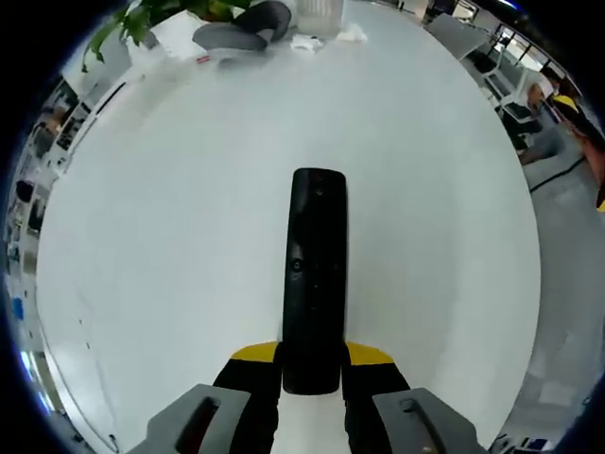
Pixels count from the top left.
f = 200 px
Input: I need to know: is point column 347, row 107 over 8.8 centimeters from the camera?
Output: yes
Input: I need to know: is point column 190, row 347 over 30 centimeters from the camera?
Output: no
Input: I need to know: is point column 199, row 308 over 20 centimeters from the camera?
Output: no
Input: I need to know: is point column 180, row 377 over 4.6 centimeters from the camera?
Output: yes
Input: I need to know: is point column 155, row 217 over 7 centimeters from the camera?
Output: yes
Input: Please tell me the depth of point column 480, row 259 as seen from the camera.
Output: 136 millimeters
